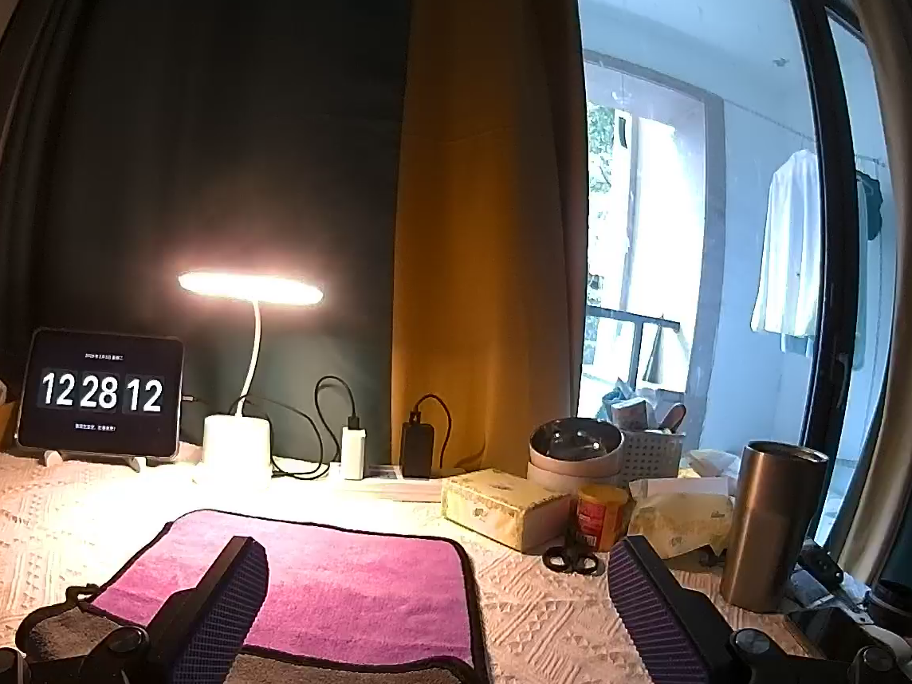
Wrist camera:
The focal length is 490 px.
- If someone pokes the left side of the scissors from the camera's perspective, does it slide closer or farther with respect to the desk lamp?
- Farther.
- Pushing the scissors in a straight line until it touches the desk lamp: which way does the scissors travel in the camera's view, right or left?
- Left.
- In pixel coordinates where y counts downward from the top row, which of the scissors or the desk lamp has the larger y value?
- The scissors.
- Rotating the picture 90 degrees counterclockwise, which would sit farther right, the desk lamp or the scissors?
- The scissors.
